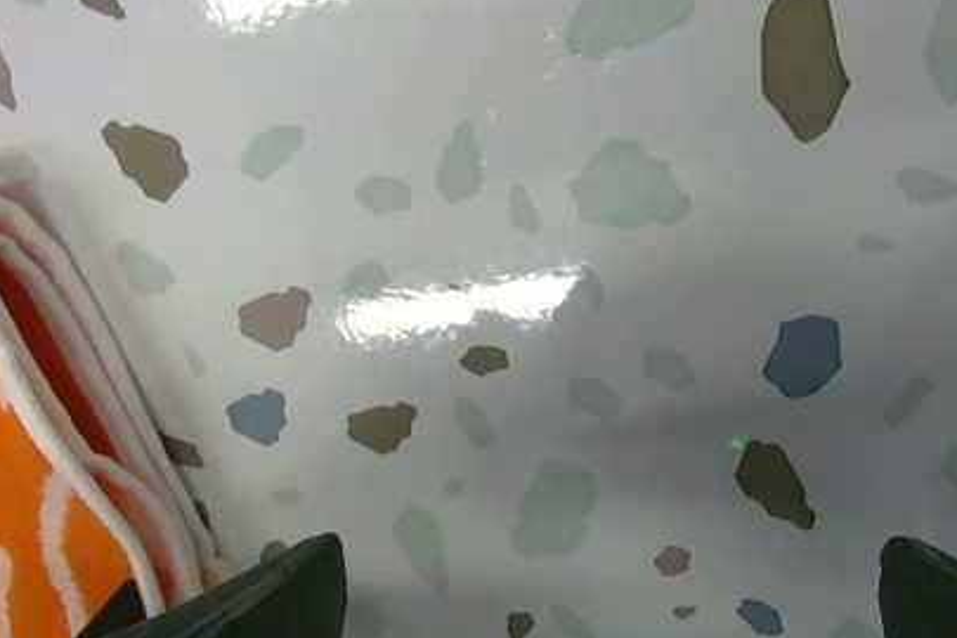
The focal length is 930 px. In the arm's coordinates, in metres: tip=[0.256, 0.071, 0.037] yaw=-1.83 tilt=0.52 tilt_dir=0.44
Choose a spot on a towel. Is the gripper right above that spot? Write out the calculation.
Towel: pixel (15, 487)
Where the gripper would land: (669, 472)
Error right in the picture ~ -0.153 m
Error up in the picture ~ -0.023 m
Picture right, in the arm's axes = (cos(yaw), sin(yaw)) = (cos(-1.83), sin(-1.83)) = (-0.256, -0.967)
Picture up, in the arm's axes = (-sin(yaw), cos(yaw)) = (0.967, -0.256)
Move = error right * picture right + error up * picture up = -0.153 * (-0.256, -0.967) + (-0.023) * (0.967, -0.256) = (0.017, 0.154) m
Goal = tip + move = (0.256, 0.071) + (0.017, 0.154) = (0.273, 0.225) m
Distance to move = sqrt(0.017**2 + 0.154**2) = 0.155 m
Lined up (within 0.02 m)? 0.155 >= 0.02, so no
